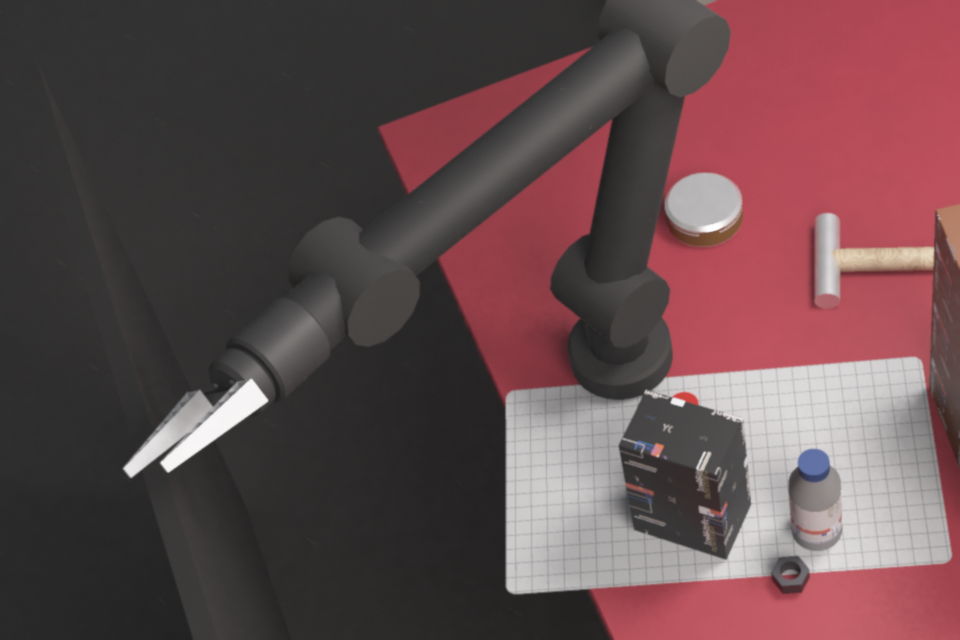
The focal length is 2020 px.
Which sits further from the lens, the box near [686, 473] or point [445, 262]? point [445, 262]
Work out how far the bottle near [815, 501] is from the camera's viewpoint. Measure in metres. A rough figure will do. 1.9 meters
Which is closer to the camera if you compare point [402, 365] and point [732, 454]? point [732, 454]
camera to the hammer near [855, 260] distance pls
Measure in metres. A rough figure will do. 2.2 meters
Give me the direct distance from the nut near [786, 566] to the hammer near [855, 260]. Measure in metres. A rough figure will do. 0.4 meters
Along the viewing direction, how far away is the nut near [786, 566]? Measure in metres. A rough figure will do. 2.0 meters
